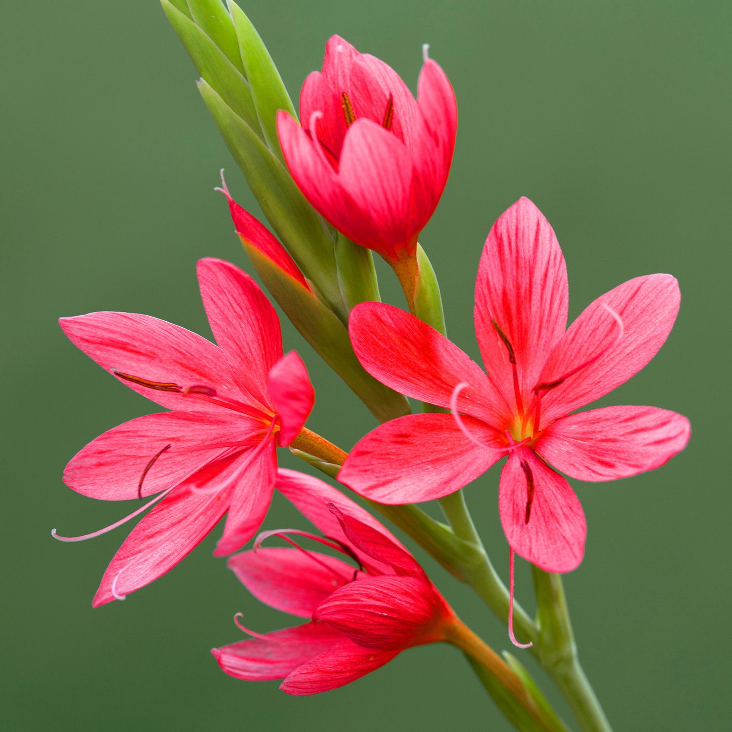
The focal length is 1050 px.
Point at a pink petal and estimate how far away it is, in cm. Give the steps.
Pixel: (521, 296)
Opposite edges: (514, 412), (526, 198)
Apparent size = √((526 - 514)² + (412 - 198)²) = 214 px
Real size ≈ 3.1 cm
Depth = focal length × real size / apparent size = 1050 × 3.1 / 214 = 15.2 cm
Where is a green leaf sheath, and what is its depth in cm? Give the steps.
Pixel: (279, 202)
Opposite edges: (205, 81), (345, 320)
Apparent size = √((345 - 205)² + (320 - 81)²) = 277 px
Real size ≈ 4.3 cm
Depth = focal length × real size / apparent size = 1050 × 4.3 / 277 = 16.3 cm
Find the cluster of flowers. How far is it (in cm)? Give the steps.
Pixel: (396, 348)
Opposite edges: (103, 603), (546, 221)
Apparent size = √((546 - 103)² + (603 - 221)²) = 585 px
Real size ≈ 8.4 cm
Depth = focal length × real size / apparent size = 1050 × 8.4 / 585 = 15.1 cm
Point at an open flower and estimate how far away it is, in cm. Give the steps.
Pixel: (519, 391)
Opposite edges: (361, 494), (678, 286)
Apparent size = √((678 - 361)² + (494 - 286)²) = 379 px
Real size ≈ 5.3 cm
Depth = focal length × real size / apparent size = 1050 × 5.3 / 379 = 14.7 cm
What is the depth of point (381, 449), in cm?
14.0
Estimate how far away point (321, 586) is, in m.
0.173
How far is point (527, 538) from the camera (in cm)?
13.7
